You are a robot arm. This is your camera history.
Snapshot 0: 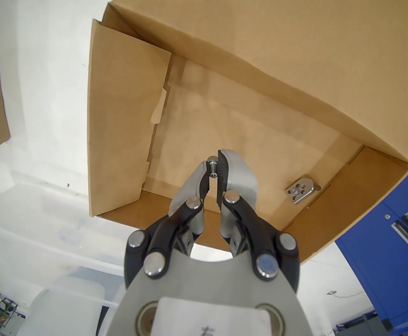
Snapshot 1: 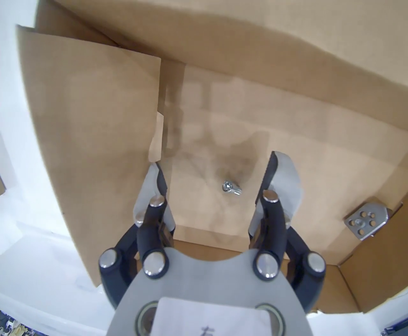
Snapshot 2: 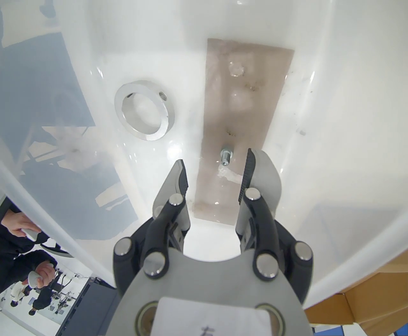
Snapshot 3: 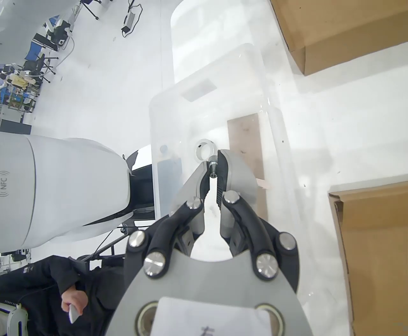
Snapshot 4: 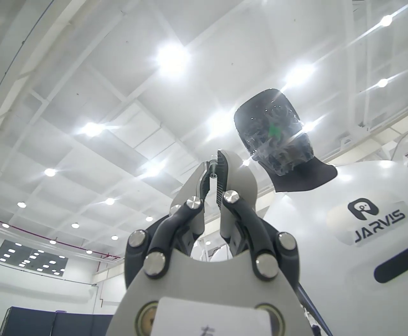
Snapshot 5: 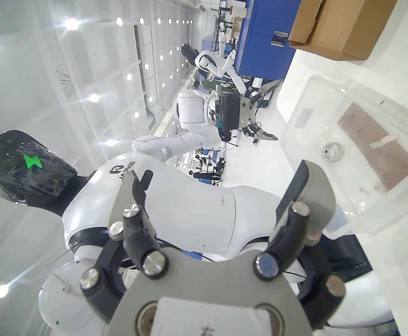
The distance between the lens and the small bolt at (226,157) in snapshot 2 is 15.3 centimeters.
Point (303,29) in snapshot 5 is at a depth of 49.3 centimeters.
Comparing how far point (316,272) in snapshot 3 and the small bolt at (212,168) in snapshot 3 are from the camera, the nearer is the small bolt at (212,168) in snapshot 3.
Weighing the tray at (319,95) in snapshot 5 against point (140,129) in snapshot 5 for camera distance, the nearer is the tray at (319,95) in snapshot 5.
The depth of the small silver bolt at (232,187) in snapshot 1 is 15.0 centimeters.
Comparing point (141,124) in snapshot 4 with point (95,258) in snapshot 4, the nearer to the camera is point (141,124) in snapshot 4.
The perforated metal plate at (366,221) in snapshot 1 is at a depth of 15.1 centimeters.
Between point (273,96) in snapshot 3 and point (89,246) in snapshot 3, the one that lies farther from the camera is point (89,246) in snapshot 3.
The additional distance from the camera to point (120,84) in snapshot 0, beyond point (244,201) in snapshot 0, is 3.0 centimeters.
